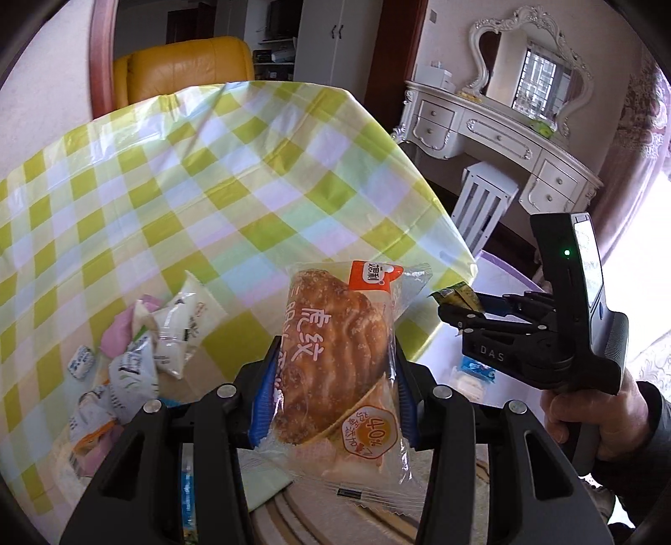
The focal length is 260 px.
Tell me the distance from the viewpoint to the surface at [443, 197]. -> 68.3 in
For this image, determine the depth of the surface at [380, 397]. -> 3.7 in
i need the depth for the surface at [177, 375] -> 6.8 in
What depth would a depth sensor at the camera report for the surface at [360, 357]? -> 4.1 in
